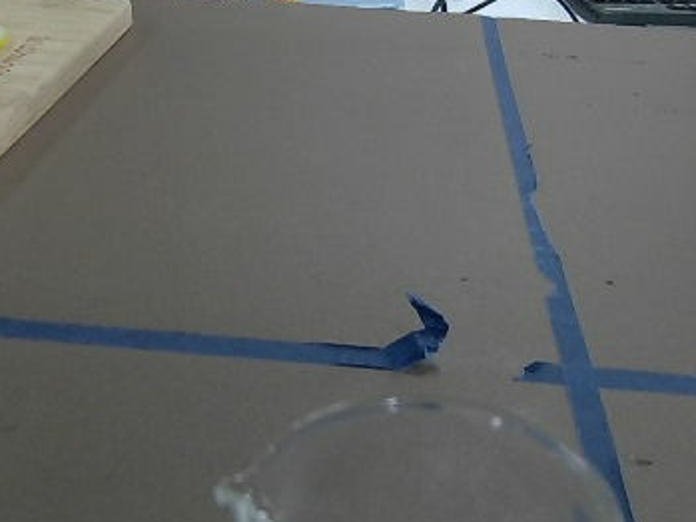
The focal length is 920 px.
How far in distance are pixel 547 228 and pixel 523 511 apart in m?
0.244

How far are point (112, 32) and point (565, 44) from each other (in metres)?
0.289

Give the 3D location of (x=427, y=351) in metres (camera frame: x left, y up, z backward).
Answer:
(-0.026, -0.029, -0.305)

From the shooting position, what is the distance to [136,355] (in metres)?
0.297

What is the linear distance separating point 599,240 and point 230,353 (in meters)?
0.166

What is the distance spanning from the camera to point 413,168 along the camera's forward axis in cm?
42.7

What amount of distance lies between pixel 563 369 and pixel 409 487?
158mm

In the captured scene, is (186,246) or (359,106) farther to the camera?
(359,106)

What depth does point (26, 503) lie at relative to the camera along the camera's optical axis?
243mm

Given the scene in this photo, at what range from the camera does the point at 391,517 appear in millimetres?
160

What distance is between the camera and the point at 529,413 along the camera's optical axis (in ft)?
0.940

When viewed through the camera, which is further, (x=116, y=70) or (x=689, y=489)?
(x=116, y=70)

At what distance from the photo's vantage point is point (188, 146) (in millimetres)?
430

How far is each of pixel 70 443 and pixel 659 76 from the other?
1.406 feet

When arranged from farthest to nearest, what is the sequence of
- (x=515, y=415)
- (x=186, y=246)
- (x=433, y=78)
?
1. (x=433, y=78)
2. (x=186, y=246)
3. (x=515, y=415)

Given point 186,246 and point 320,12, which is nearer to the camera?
point 186,246

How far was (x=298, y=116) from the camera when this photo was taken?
468 millimetres

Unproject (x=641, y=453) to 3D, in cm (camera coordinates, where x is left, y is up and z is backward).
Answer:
(-8.5, -5.5, -27.5)

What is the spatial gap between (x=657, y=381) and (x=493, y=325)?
0.182 feet

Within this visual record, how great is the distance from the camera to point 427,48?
22.54 inches

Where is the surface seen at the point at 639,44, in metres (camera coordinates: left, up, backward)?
(-0.194, 0.144, -0.608)

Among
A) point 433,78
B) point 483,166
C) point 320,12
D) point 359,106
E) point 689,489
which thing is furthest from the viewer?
point 320,12

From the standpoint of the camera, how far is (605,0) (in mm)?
1019
